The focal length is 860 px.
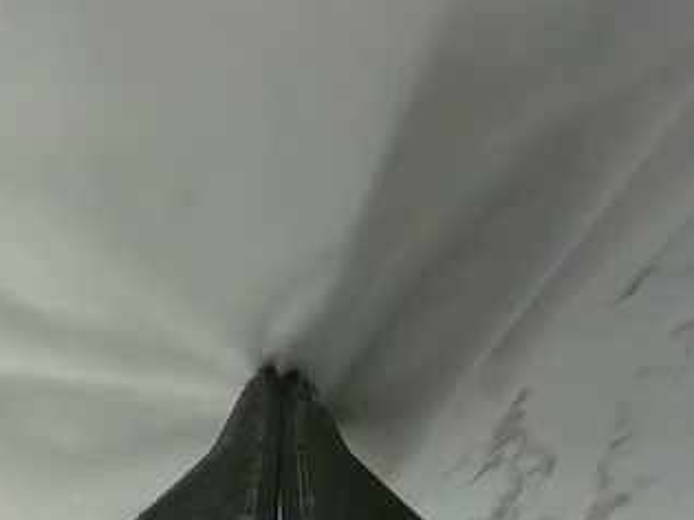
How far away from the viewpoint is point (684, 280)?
13.7 cm

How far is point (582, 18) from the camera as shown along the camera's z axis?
0.117 metres

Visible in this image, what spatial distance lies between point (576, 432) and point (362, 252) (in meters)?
0.053

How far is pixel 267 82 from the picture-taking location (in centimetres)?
12.4

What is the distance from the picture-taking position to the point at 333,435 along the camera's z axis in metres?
0.115

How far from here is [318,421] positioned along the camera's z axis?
120 mm

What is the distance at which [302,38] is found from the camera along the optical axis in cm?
12.0

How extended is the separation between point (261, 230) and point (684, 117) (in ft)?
0.209

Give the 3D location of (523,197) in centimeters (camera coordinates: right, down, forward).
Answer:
(2.6, -0.9, 13.0)

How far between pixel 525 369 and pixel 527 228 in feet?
0.091

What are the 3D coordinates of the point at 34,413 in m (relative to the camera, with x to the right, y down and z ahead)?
(-0.058, 0.028, 0.154)

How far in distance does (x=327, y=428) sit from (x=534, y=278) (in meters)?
0.042

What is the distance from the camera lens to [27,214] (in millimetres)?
137

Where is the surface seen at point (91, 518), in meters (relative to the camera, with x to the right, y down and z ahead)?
(-0.051, 0.051, 0.166)

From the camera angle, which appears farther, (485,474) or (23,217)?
(485,474)

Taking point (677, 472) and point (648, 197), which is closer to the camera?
point (648, 197)

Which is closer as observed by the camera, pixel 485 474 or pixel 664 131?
pixel 664 131

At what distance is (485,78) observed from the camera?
0.122 meters

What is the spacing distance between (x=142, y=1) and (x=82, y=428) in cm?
7.9

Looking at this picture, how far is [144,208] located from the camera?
0.135 m
